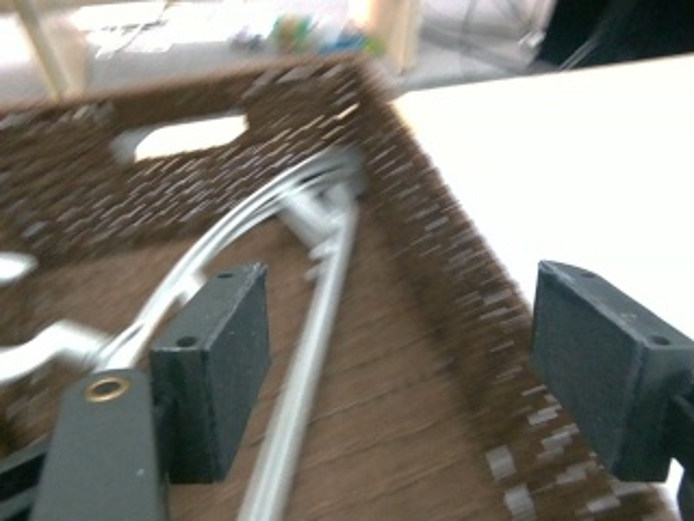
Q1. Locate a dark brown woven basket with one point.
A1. (x=426, y=248)

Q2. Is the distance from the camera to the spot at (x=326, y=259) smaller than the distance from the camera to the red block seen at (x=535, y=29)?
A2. red block not found

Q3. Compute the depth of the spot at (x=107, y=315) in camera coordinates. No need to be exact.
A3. 32 cm

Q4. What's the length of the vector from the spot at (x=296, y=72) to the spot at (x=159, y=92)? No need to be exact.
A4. 9 cm

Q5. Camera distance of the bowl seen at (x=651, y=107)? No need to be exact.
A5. not found

